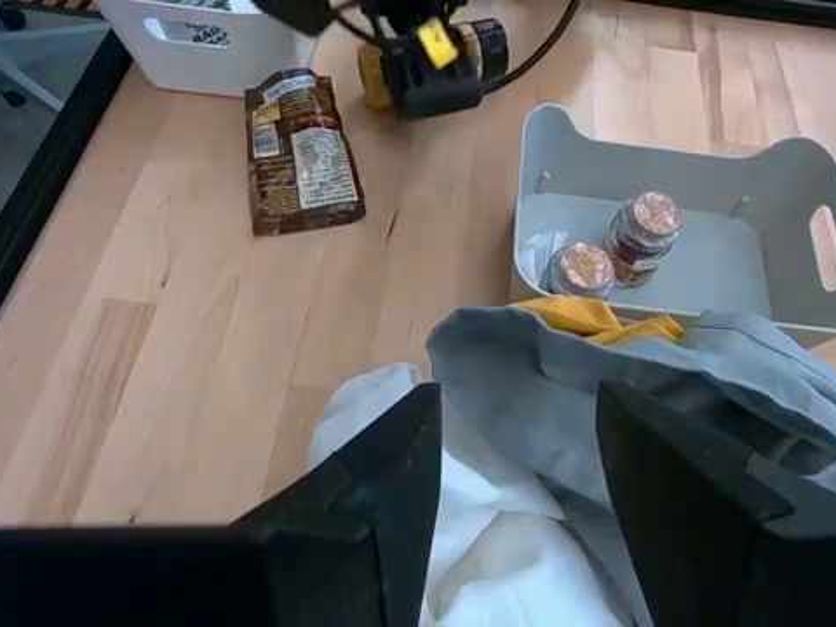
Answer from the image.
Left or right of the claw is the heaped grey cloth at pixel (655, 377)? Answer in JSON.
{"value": "right"}
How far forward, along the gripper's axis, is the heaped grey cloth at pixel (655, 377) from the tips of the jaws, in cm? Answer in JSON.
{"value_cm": 7.4}
